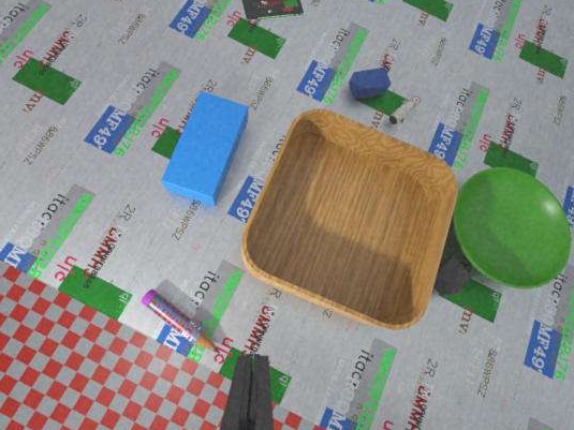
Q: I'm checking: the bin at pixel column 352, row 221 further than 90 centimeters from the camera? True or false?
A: false
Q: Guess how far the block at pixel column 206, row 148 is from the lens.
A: Looks like 37.5 centimeters.
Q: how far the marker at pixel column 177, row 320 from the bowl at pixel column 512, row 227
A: About 43.0 centimeters, straight-line.
